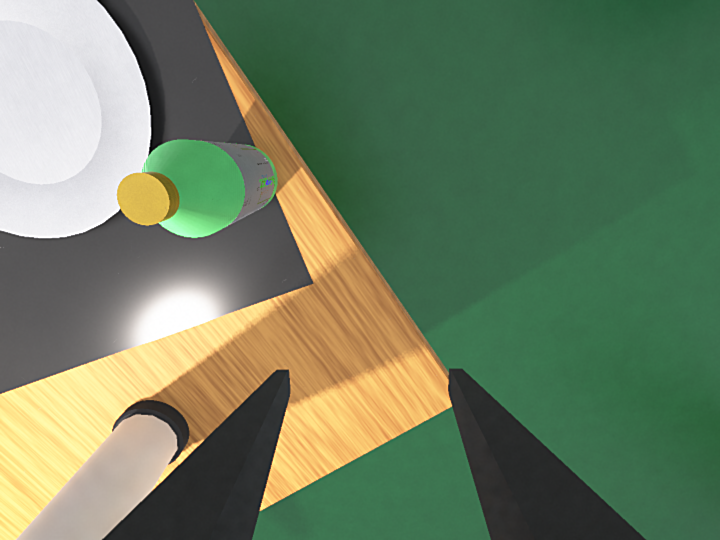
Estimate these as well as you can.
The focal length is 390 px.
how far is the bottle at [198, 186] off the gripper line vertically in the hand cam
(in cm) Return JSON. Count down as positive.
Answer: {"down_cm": -6.3}
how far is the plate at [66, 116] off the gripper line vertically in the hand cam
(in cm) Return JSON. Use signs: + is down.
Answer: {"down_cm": -12.0}
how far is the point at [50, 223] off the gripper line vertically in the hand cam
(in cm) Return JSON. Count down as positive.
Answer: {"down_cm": -1.3}
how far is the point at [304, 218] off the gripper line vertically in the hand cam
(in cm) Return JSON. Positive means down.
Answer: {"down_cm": -1.6}
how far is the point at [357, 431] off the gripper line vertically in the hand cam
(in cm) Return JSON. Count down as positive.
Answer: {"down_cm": 26.3}
